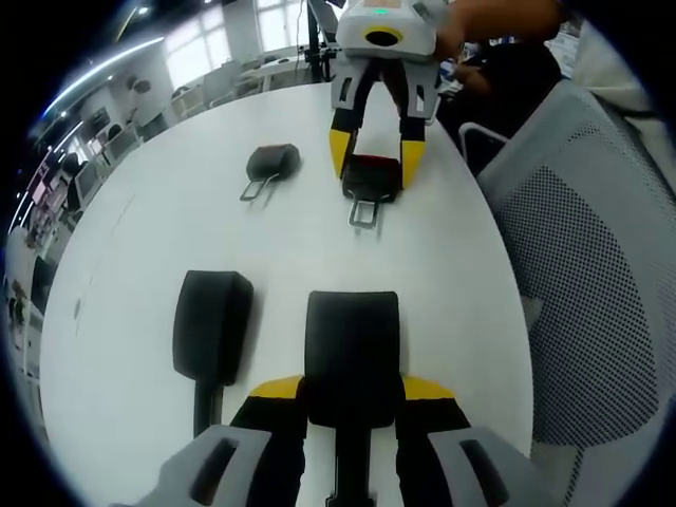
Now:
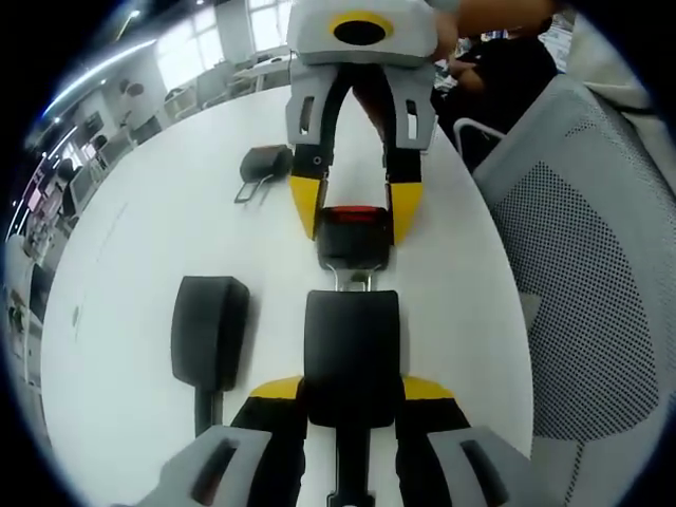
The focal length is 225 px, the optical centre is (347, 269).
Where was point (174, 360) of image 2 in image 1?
[176, 355]
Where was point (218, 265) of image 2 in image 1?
[222, 262]
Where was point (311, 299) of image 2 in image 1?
[312, 299]
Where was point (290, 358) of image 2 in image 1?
[291, 358]
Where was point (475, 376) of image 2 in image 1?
[476, 378]
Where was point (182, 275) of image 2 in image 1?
[186, 270]
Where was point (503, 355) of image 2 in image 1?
[504, 357]
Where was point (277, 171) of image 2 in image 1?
[283, 170]
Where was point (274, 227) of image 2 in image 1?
[278, 226]
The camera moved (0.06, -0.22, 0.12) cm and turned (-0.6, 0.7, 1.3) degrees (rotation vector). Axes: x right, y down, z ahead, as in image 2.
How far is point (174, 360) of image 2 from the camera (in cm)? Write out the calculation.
In image 1: (176, 355)
Lens distortion: too large to triangulate
Depth by eye ≈ 10.8 cm
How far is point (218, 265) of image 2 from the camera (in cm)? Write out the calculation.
In image 1: (222, 262)
Lens distortion: too large to triangulate
Depth by eye ≈ 16.8 cm
